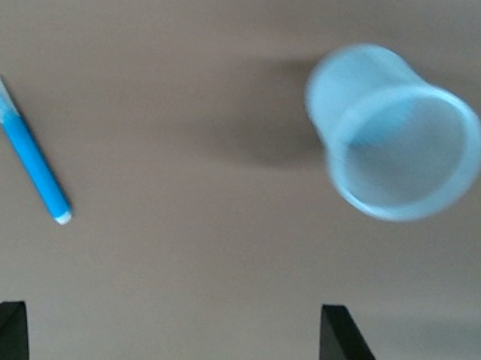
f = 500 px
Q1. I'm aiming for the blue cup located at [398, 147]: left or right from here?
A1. Right.

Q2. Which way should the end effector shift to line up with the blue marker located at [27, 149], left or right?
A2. Left.

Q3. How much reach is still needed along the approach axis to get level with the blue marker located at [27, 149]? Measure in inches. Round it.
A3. ~9 inches.

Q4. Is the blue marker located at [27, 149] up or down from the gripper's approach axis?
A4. Up.

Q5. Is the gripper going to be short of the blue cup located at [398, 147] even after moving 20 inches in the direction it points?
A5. No.

